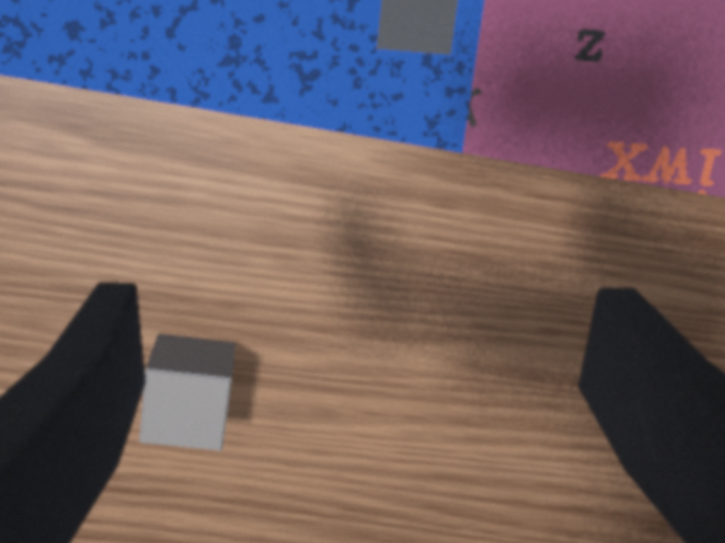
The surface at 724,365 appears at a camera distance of 30.1 centimetres.
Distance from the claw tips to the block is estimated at 14.9 centimetres.
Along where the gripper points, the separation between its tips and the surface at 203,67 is 15.0 centimetres.
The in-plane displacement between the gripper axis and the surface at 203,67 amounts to 4.4 centimetres left and 1.3 centimetres up.
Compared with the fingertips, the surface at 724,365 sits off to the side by 15.8 centimetres right.
